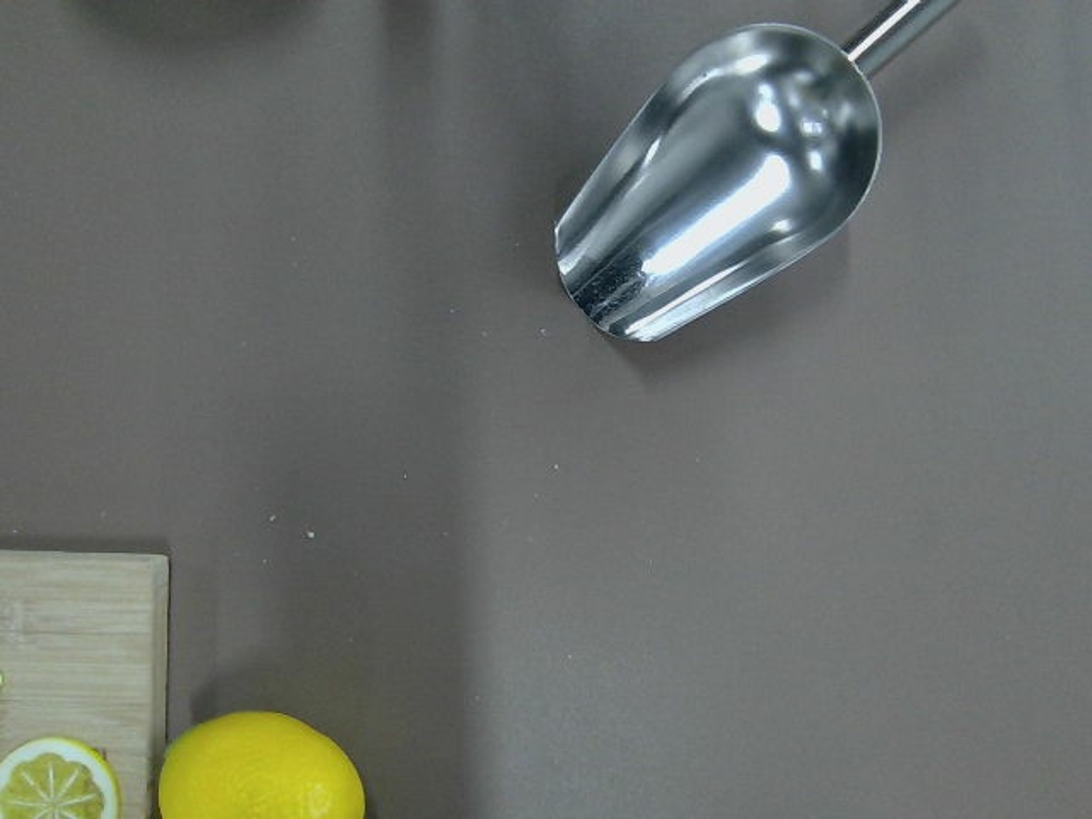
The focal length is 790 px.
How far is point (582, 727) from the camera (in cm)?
36.2
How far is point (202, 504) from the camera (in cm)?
37.1
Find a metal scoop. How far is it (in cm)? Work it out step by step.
Location: (726, 178)
Opposite edges: (675, 70), (841, 224)
Size in the image = √((841 - 675)² + (224 - 70)²) = 226 px
Real size ≈ 9.7 cm
Distance from the camera = focal length × real size / size in the image = 790 × 9.7 / 226 = 33.9 cm
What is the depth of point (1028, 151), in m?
0.364
